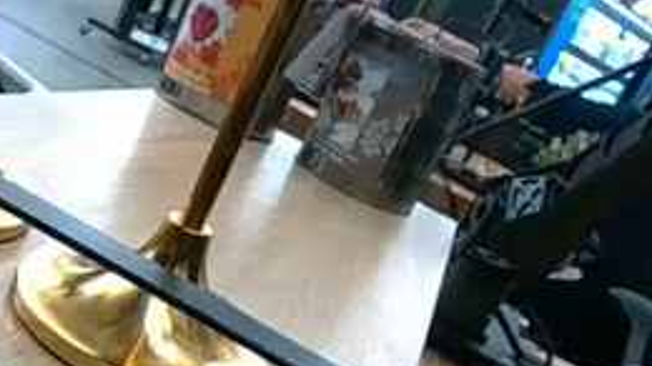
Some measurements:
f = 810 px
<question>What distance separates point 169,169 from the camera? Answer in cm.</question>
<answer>35.0 cm</answer>
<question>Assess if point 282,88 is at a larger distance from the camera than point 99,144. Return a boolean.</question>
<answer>true</answer>
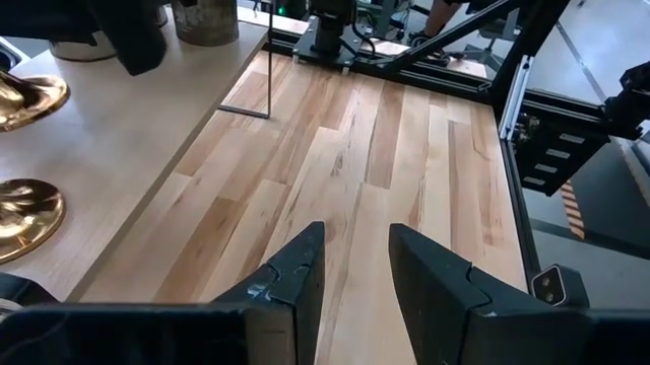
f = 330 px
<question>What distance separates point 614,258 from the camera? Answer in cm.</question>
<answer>183.7 cm</answer>
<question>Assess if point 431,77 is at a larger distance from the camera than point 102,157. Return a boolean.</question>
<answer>true</answer>
